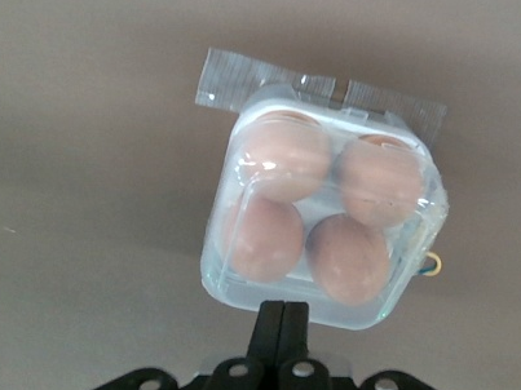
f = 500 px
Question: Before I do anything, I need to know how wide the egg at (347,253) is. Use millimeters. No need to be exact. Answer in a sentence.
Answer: Width-wise, the egg at (347,253) comes in at 46 mm.

